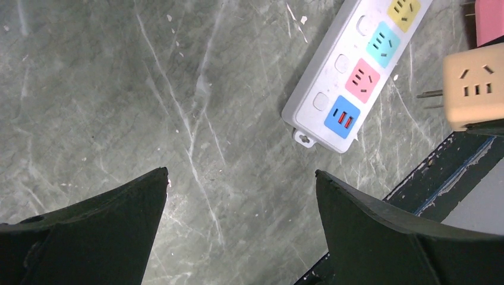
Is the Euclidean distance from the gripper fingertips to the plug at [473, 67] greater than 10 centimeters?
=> Yes
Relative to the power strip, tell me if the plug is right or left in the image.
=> right
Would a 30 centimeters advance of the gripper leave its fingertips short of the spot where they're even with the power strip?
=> No
